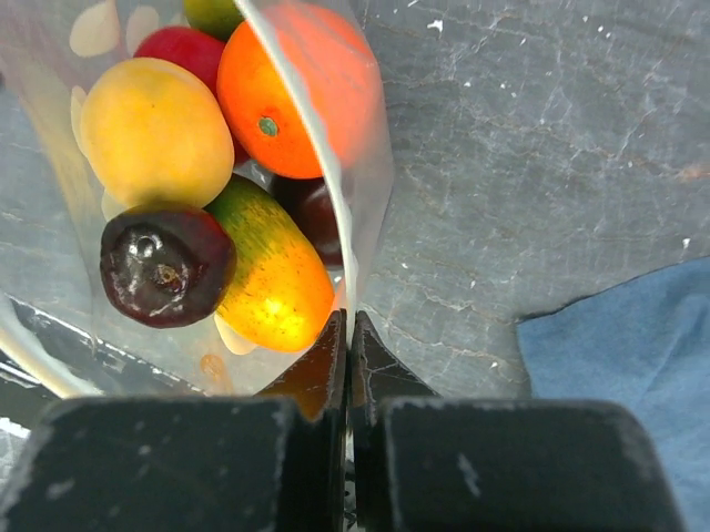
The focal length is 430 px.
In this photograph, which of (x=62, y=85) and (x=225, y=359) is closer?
(x=62, y=85)

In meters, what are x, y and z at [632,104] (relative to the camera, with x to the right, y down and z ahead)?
(0.210, -0.123, 0.323)

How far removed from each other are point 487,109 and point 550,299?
0.544ft

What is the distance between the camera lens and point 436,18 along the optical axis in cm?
30.4

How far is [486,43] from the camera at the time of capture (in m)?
0.310

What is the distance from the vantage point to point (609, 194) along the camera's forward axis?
341 millimetres

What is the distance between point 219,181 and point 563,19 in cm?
27.7

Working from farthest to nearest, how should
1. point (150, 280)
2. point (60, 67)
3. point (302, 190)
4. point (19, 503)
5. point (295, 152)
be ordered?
point (60, 67) → point (302, 190) → point (295, 152) → point (150, 280) → point (19, 503)

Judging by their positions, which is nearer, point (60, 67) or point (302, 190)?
point (302, 190)

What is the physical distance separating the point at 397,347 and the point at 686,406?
253 millimetres

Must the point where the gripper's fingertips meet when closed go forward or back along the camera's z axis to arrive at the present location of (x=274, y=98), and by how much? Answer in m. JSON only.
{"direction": "forward", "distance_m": 0.030}

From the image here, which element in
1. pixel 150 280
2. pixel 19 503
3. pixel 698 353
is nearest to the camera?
pixel 19 503

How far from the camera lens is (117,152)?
16.4 cm

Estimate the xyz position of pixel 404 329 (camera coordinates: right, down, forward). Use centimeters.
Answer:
(4.2, 5.3, 37.0)

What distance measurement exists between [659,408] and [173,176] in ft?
1.356

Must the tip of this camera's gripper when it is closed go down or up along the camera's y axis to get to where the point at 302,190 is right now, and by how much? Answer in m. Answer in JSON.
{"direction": "up", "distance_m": 0.057}

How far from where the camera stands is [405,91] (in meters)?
0.318

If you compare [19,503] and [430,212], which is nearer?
[19,503]

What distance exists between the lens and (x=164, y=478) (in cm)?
3.1

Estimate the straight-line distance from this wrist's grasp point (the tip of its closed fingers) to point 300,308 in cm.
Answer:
4.9

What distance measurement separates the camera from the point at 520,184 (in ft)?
1.108

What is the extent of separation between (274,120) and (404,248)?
0.188 meters

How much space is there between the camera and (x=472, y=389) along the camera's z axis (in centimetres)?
38.7

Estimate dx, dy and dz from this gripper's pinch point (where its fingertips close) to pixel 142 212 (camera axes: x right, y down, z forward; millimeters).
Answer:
(-73, -36, 3)

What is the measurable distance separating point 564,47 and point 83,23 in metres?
0.341

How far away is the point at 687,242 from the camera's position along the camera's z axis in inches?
13.91

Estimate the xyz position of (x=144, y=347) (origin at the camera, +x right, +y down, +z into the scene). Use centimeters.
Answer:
(-18.1, 6.9, 37.1)
